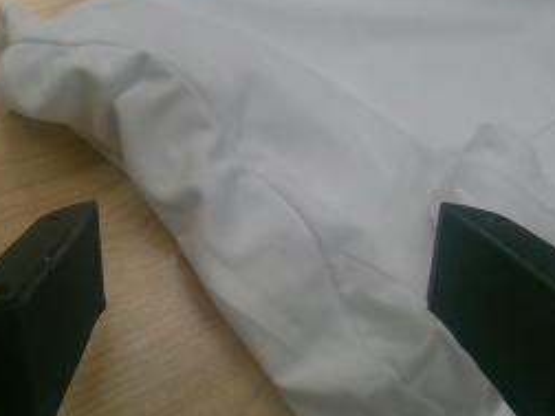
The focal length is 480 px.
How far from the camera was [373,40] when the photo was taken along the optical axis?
188 mm

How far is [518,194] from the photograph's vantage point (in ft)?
0.529

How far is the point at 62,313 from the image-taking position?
73 millimetres

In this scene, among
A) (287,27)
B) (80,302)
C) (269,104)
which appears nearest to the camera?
(80,302)

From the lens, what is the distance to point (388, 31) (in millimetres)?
192

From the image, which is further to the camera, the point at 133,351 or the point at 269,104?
the point at 269,104

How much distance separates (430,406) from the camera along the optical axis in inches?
3.97

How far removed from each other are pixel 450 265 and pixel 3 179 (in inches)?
4.54

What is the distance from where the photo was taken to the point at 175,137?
0.126 metres

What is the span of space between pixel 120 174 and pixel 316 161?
58 mm

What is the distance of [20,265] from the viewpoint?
0.219ft

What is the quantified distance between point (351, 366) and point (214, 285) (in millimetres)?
35

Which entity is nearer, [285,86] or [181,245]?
[181,245]

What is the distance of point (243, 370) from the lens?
114mm

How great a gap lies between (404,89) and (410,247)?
0.077m

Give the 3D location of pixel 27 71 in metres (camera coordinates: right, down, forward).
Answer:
(-0.065, -0.035, 0.117)

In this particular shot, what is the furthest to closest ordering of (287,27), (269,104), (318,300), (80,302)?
(287,27)
(269,104)
(318,300)
(80,302)

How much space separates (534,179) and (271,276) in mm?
110

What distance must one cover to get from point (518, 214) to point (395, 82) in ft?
0.210

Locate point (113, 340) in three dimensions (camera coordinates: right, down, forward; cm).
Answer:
(-4.0, 3.2, 11.3)

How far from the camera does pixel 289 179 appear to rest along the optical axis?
0.136 metres

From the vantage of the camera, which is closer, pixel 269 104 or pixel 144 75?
pixel 144 75

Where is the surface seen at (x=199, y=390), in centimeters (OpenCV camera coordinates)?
(-1.9, 4.3, 11.2)
